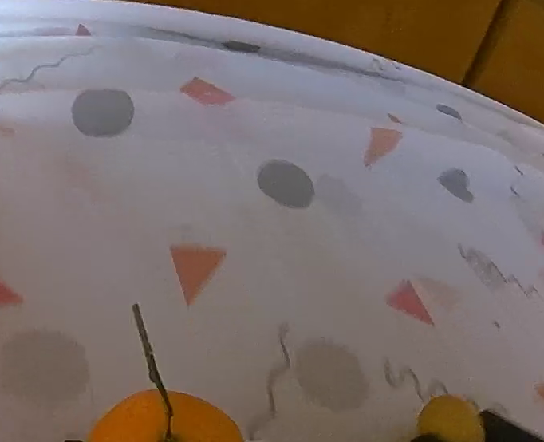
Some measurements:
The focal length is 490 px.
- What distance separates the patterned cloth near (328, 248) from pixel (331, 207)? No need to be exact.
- Close to 3 cm.
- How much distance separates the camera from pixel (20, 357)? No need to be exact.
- Close to 13 cm.
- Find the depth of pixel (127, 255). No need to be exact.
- Pixel (127, 255) sits about 18 cm away.
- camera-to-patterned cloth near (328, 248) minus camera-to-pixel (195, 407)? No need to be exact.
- The gap is 13 cm.
